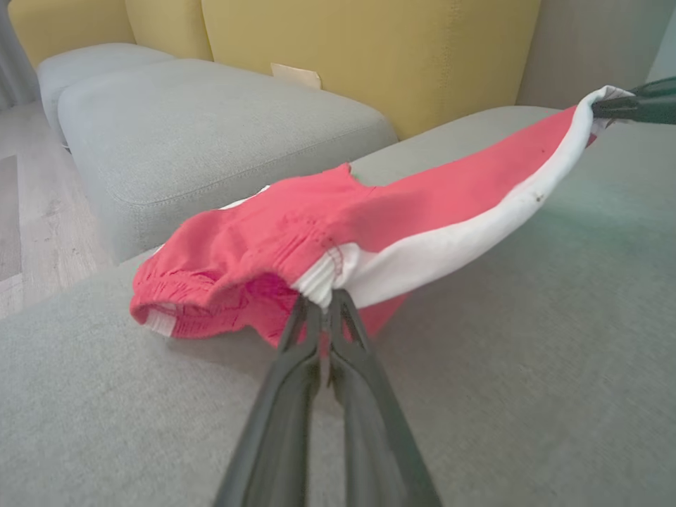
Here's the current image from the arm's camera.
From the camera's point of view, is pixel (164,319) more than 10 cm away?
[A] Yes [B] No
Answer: [A]
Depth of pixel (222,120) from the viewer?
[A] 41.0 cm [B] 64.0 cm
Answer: [B]
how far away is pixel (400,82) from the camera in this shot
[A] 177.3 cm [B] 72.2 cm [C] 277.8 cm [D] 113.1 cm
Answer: [B]
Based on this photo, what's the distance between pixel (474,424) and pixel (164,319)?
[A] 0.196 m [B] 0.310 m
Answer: [A]
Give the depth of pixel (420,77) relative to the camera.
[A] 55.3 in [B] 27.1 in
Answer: [B]
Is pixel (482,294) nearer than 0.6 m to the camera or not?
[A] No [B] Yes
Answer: [B]
